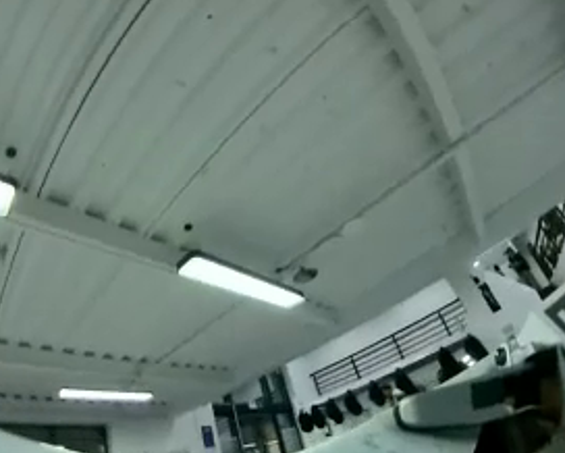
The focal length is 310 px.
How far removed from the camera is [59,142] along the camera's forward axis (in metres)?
1.398

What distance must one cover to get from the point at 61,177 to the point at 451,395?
1936 mm

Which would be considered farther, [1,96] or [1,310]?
[1,310]

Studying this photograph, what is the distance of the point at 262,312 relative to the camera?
3337 millimetres

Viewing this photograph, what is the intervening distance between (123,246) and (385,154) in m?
1.837

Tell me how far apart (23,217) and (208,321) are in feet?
7.265

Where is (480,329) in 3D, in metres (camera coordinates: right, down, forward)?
(2.063, 0.932, 2.885)

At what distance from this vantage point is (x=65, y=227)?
151.7cm

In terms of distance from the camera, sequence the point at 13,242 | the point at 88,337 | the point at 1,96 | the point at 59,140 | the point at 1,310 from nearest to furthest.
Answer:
the point at 1,96 → the point at 59,140 → the point at 13,242 → the point at 1,310 → the point at 88,337

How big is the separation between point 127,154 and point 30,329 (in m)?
2.110

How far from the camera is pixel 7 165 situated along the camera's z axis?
1.333 m

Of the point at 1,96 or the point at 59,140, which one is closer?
the point at 1,96

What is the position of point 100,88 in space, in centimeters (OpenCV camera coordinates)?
(-80.9, -69.1, 133.4)

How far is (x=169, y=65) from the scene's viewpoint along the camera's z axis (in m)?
1.398

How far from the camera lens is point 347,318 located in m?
3.818

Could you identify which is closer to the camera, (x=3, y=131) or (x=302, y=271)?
(x=3, y=131)

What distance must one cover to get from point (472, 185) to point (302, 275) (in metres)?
1.559

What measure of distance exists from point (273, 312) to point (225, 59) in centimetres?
261.2

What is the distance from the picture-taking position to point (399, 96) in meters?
1.916

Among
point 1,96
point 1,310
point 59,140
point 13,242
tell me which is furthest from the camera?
point 1,310

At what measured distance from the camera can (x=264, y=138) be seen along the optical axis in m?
1.857

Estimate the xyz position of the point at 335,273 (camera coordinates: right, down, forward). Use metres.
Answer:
(0.550, 0.466, 3.226)

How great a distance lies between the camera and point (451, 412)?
183 mm
